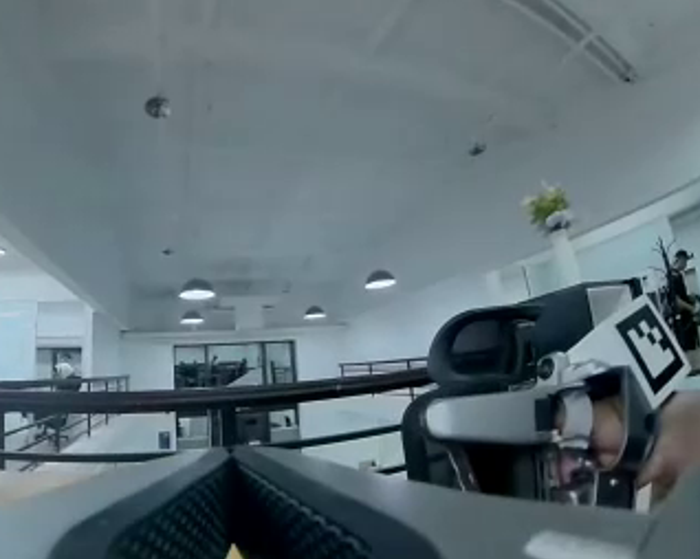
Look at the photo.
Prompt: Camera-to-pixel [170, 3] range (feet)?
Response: Roughly 6.0ft

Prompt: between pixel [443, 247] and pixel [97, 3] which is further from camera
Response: Pixel [443, 247]

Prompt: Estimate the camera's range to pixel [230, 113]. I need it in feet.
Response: Roughly 10.1ft

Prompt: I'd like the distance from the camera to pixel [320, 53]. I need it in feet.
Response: Roughly 9.1ft

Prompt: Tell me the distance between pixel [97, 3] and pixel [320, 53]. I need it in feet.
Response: Roughly 6.3ft

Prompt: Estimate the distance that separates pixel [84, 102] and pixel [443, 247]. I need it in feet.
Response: Roughly 20.0ft

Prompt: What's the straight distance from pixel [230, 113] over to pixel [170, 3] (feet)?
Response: Roughly 4.3ft

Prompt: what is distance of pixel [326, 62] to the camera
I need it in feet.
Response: Roughly 9.4ft

